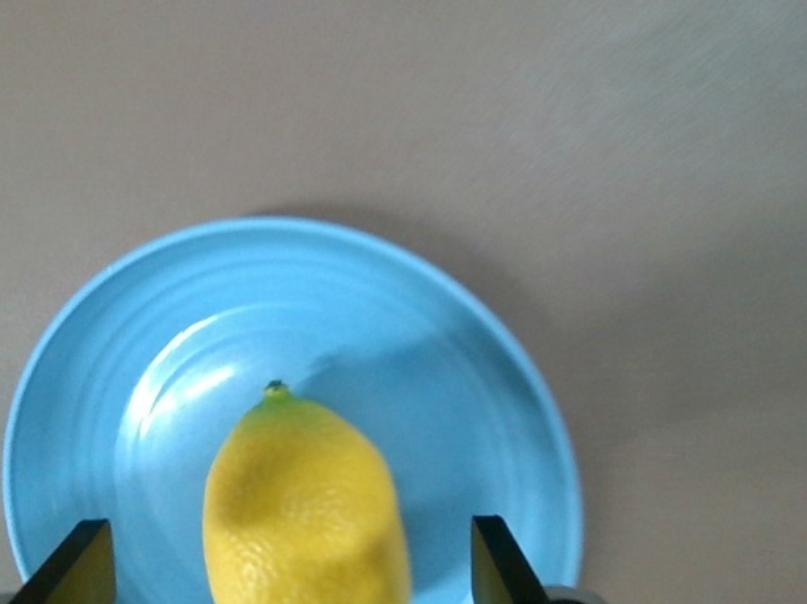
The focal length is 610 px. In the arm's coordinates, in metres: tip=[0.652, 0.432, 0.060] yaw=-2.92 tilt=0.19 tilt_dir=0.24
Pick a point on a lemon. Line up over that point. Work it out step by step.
Lemon: at (304, 537)
Where the gripper would land: (294, 526)
Gap right in the picture: about 0.003 m
Gap up in the picture: about -0.003 m
Picture right, in the arm's axes = (cos(yaw), sin(yaw)) = (cos(-2.92), sin(-2.92)) = (-0.976, -0.220)
Picture up, in the arm's axes = (-sin(yaw), cos(yaw)) = (0.220, -0.976)
Move = gap right * picture right + gap up * picture up = 0.003 * (-0.976, -0.220) + (-0.003) * (0.220, -0.976) = (-0.004, 0.002) m
New position = tip + move = (0.652, 0.432) + (-0.004, 0.002) = (0.648, 0.434) m
Length of the move = sqrt((-0.004)^2 + 0.002^2) = 0.004 m
Lined up before the move (within 0.02 m)? 0.004 < 0.02, so yes
